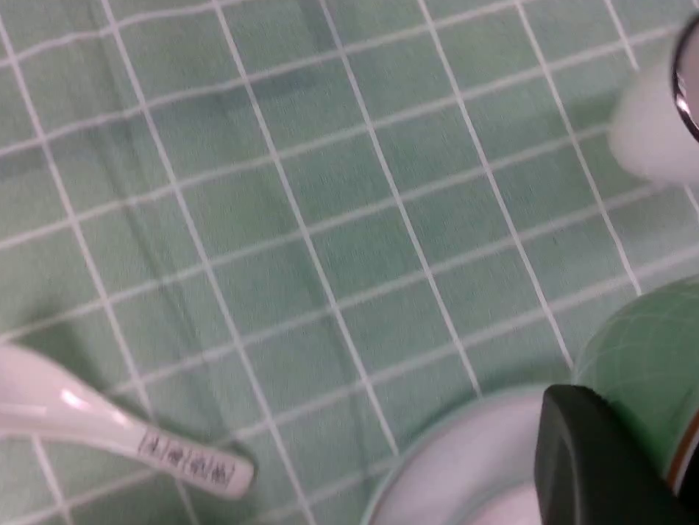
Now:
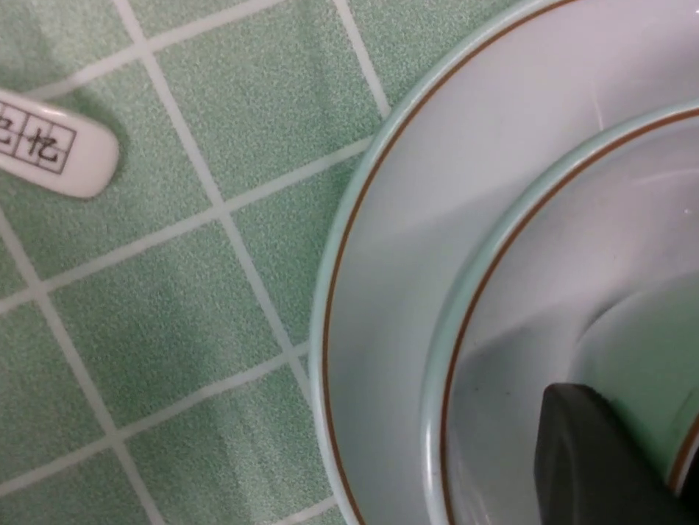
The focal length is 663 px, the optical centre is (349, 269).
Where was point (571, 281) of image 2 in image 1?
out of view
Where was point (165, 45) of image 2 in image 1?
[282, 420]
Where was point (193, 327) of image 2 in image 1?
out of view
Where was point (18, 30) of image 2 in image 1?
[209, 412]
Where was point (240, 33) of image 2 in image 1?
[319, 410]
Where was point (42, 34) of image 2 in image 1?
[221, 414]
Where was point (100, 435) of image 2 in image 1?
out of view
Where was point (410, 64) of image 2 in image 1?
[408, 424]
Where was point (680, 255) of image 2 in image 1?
out of view
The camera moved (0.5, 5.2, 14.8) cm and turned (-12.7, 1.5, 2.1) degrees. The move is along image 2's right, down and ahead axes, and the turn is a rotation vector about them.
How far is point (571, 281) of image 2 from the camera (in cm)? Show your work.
In image 1: out of view, so can't triangulate
Estimated depth ≈ 15.9 cm
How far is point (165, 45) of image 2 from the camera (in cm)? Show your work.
In image 1: (282, 420)
Lens distortion: small
With the camera's turn undone = (282, 420) rotated by (12.7, -1.5, -2.1) degrees = (269, 273)
Parallax in y = 273 - 45 = 228 px
Pixels from centre = 273 - 269 = 4 px
Depth = (focal length × move down - pixels from centre × move ahead) / parallax = (663 × 5.2 - 4 × 14.8) / 228 = (3447.6 - 59.2) / 228 = 3388.4 / 228 = 14.9 cm
